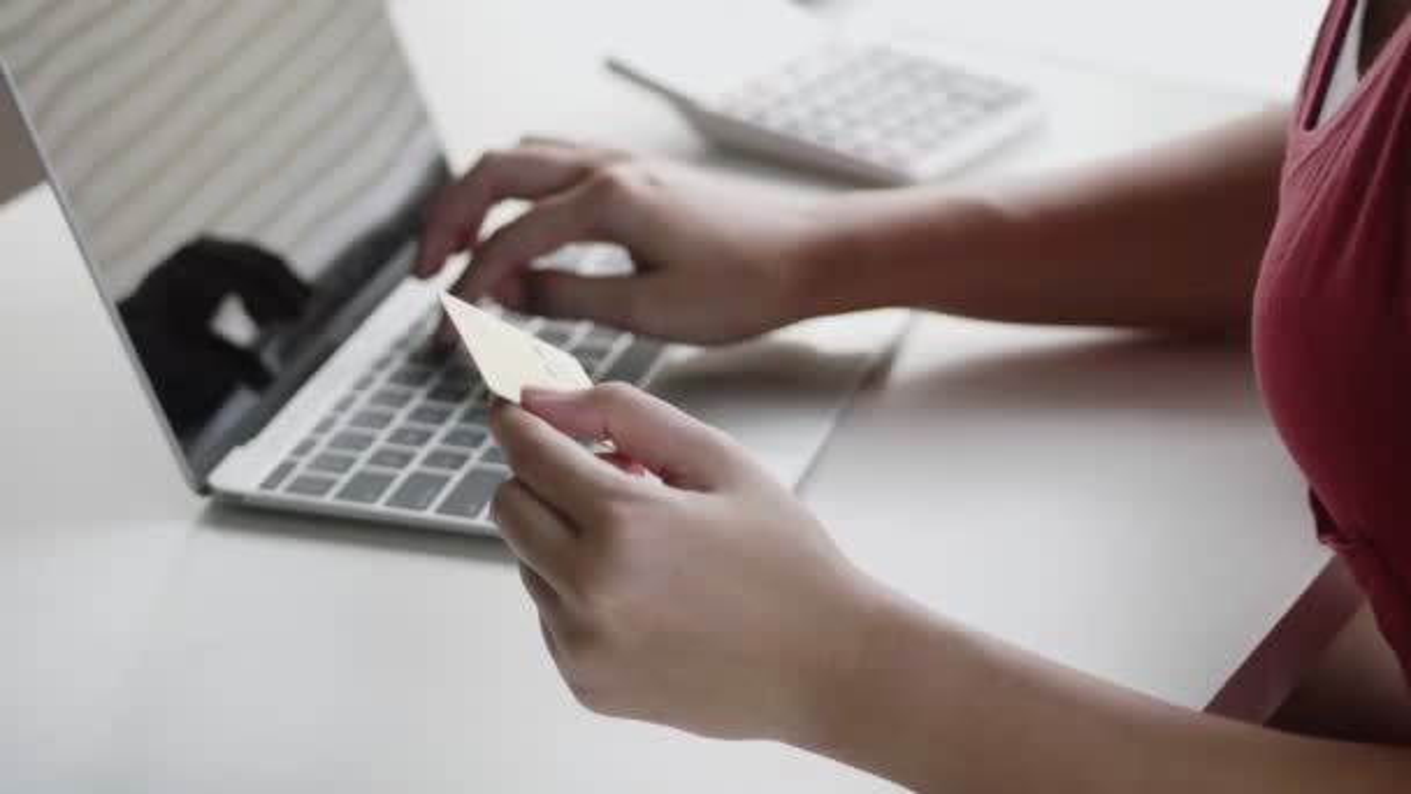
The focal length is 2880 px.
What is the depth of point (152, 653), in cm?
93.5
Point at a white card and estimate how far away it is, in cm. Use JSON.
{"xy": [511, 354], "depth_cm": 87.8}
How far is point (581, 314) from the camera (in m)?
1.06
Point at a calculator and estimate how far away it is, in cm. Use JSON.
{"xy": [859, 112], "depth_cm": 121.0}
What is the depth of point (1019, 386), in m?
1.04
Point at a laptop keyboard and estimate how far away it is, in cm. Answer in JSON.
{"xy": [432, 423], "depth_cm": 101.5}
